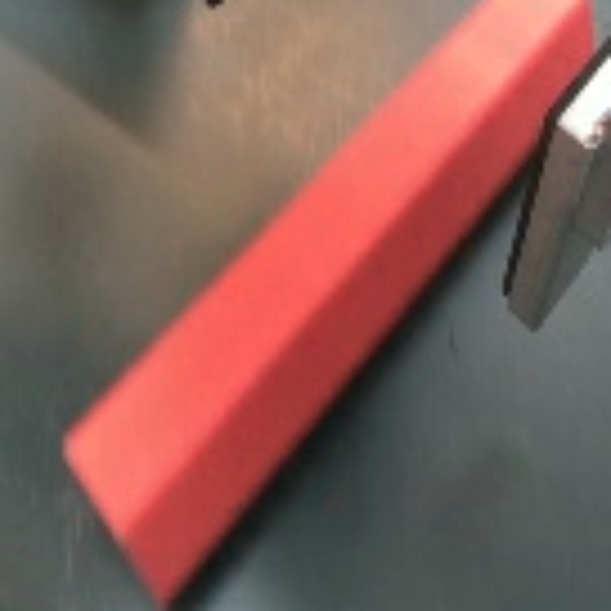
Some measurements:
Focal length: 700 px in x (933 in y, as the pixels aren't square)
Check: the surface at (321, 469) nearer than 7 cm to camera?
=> No.
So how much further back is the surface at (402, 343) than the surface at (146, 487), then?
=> 4.2 cm.
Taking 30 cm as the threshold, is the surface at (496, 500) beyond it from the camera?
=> No.
